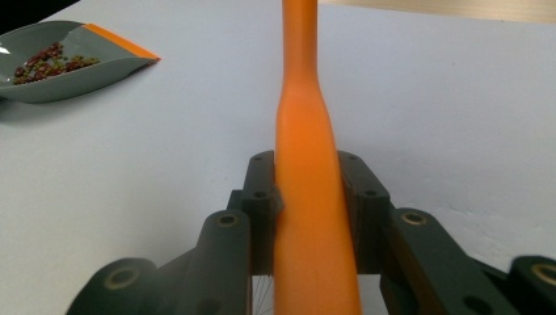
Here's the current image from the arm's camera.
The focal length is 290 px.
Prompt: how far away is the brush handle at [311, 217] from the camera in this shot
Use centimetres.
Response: approximately 8.3 centimetres

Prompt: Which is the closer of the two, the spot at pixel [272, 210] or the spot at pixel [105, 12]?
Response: the spot at pixel [272, 210]

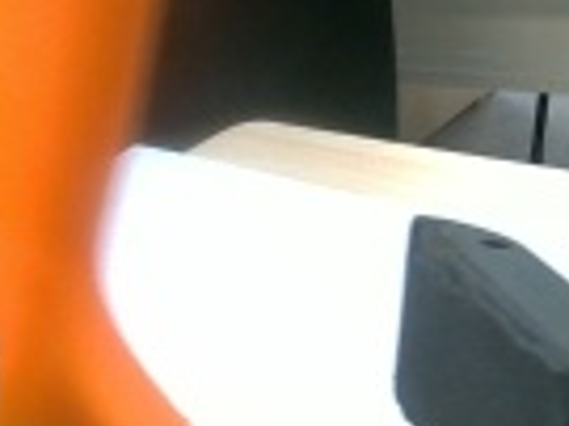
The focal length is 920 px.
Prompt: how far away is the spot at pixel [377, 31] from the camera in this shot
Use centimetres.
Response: approximately 141.1 centimetres

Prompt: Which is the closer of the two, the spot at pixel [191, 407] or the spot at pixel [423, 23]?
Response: the spot at pixel [191, 407]

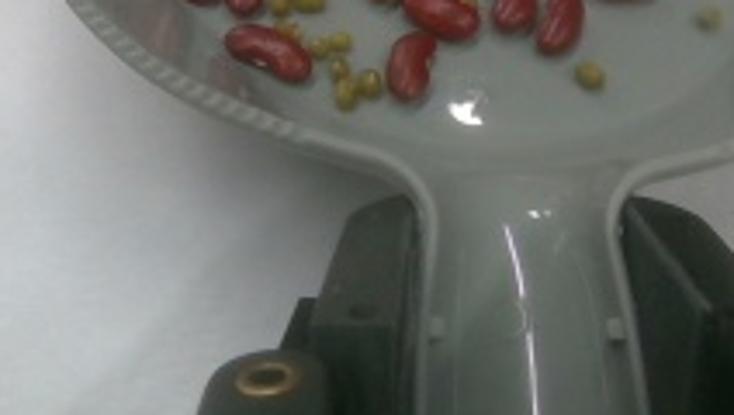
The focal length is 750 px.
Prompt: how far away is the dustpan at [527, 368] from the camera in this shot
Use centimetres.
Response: approximately 8.1 centimetres

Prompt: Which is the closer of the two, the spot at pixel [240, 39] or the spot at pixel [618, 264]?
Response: the spot at pixel [618, 264]

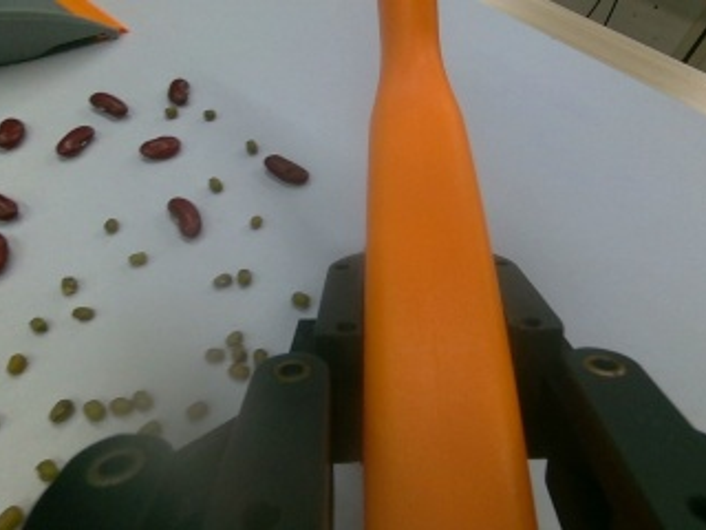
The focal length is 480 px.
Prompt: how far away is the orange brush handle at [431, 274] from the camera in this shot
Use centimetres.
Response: approximately 8.0 centimetres

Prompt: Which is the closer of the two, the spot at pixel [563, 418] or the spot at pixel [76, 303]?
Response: the spot at pixel [563, 418]

